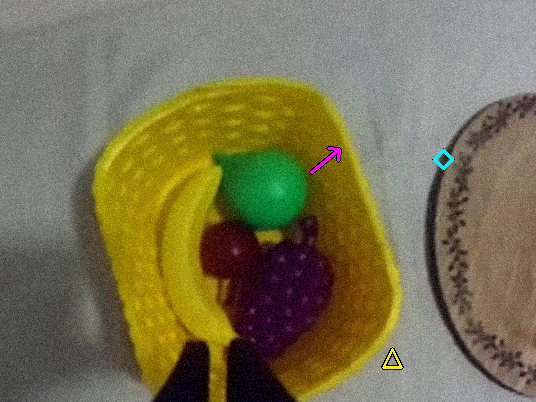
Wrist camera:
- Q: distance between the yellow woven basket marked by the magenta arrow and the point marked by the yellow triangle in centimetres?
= 20.1
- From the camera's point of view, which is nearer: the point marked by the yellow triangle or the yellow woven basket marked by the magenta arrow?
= yellow woven basket marked by the magenta arrow
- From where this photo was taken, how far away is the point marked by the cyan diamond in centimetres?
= 46.6
